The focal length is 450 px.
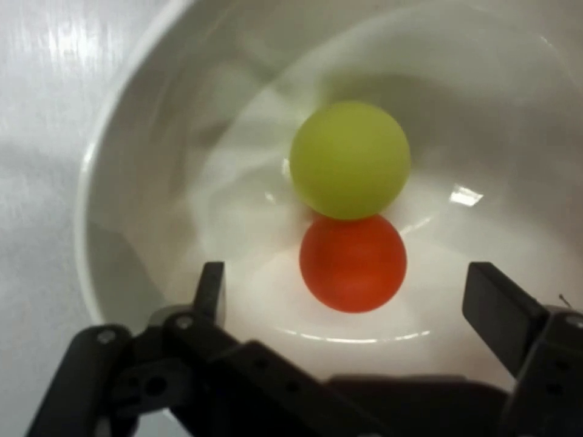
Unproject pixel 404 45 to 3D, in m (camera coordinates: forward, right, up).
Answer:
(0.135, 0.033, 0.051)

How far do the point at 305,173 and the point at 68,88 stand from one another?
0.10m

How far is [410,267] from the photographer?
0.18 meters

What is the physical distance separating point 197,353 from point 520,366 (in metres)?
0.10

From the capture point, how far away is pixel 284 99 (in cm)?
14.4

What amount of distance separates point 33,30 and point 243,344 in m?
0.13

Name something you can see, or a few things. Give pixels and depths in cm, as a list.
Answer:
- yellow round ball (350,159): 13.0 cm

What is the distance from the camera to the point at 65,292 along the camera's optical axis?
20.4 cm

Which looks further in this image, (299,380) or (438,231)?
(438,231)

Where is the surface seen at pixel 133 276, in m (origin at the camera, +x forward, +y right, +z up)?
(0.127, -0.046, -0.017)

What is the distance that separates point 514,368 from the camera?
0.14 m

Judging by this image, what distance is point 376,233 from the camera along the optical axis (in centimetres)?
15.8

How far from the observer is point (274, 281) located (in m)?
0.18

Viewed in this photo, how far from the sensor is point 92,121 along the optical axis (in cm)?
16.7

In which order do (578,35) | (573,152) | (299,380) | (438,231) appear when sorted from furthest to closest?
(438,231) > (573,152) > (578,35) > (299,380)

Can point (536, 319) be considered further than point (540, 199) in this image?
No

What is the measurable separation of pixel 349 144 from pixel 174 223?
6.1 centimetres

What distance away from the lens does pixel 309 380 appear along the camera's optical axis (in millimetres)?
88
